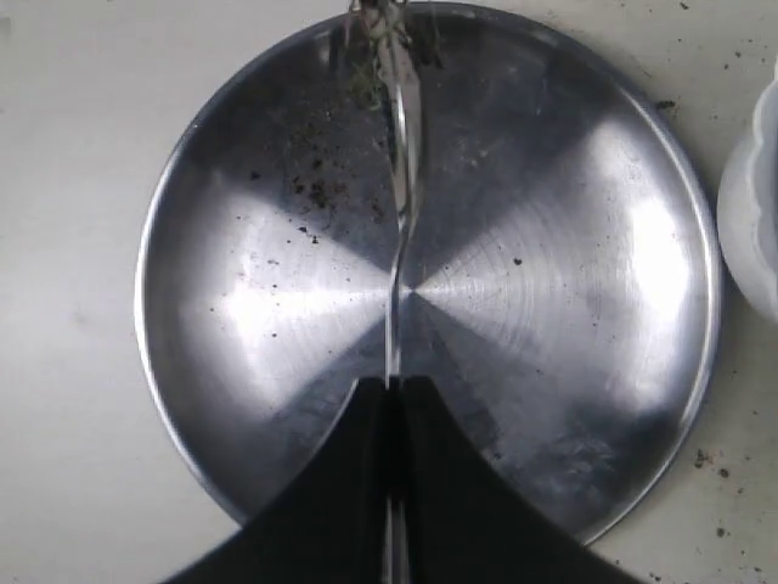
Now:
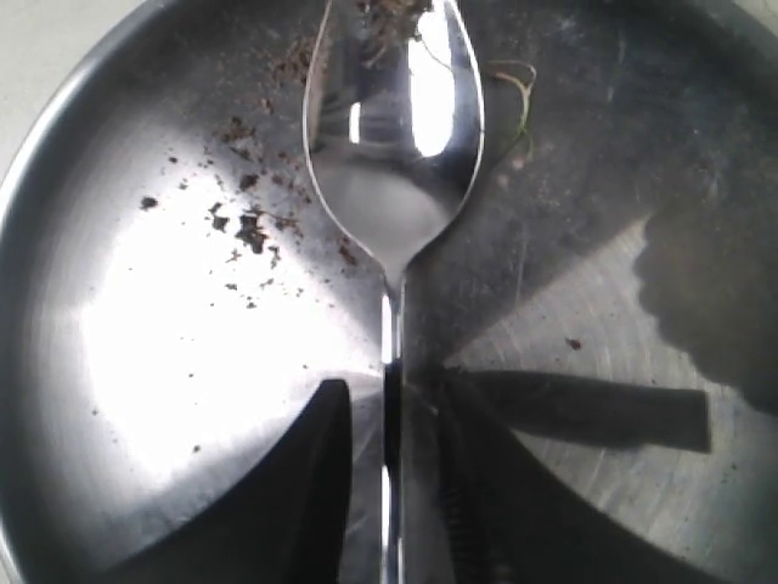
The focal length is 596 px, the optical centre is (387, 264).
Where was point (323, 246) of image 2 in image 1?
[363, 203]
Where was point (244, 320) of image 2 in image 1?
[311, 251]
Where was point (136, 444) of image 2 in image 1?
[239, 331]
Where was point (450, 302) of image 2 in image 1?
[441, 238]
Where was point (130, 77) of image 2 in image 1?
[248, 98]
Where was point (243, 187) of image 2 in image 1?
[313, 167]
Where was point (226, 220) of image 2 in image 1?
[302, 187]
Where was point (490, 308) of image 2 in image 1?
[466, 242]
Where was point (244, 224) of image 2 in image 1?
[313, 189]
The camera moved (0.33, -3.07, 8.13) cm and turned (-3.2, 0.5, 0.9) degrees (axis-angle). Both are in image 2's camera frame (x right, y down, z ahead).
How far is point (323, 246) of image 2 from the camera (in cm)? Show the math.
Same point in image 1: (363, 203)
Lens distortion: small
With the camera's turn undone = (363, 203) rotated by (3.2, -0.5, -0.9) degrees = (356, 170)
Shift in y = 170 − 246 = -76 px
Pixels from centre = 170 − 264 = -94 px
Depth = (focal length × move down − pixels from centre × move ahead) ÷ shift = (596 × (-3.07) − (-94) × 8.13) ÷ (-76) = (-1829.72 − (-764.22)) ÷ (-76) = -1065.5 ÷ (-76) = 14.0 cm
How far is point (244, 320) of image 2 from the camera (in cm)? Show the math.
Same point in image 1: (311, 251)
Lens distortion: small
With the camera's turn undone = (311, 251) rotated by (3.2, -0.5, -0.9) degrees = (305, 219)
Shift in y = 219 − 320 = -101 px
Pixels from centre = 219 − 264 = -45 px
Depth = (focal length × move down − pixels from centre × move ahead) ÷ shift = (596 × (-3.07) − (-45) × 8.13) ÷ (-101) = (-1829.72 − (-365.85)) ÷ (-101) = -1463.87 ÷ (-101) = 14.5 cm
